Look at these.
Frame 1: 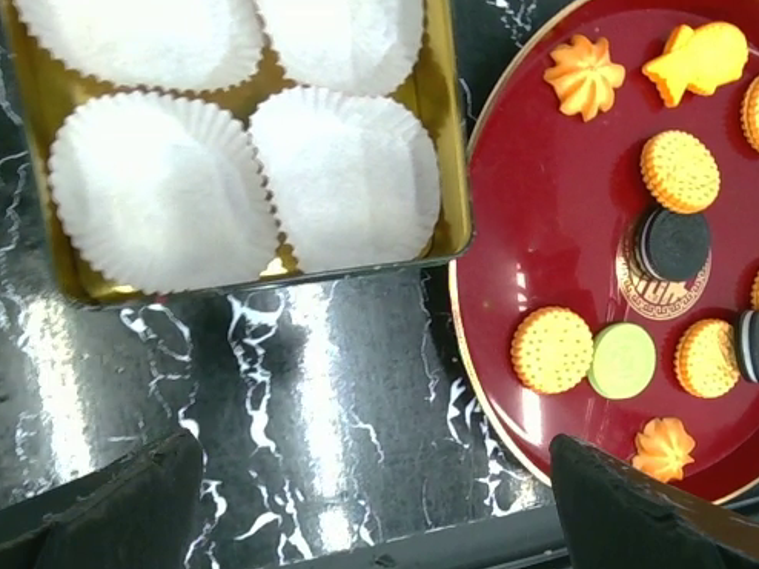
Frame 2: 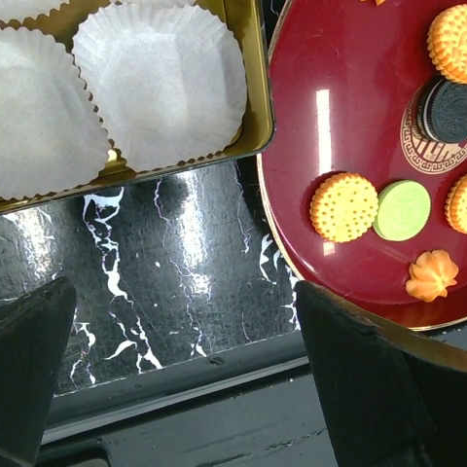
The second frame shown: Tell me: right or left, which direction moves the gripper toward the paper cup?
Left.
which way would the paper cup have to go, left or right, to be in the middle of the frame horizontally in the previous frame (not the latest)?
Right.
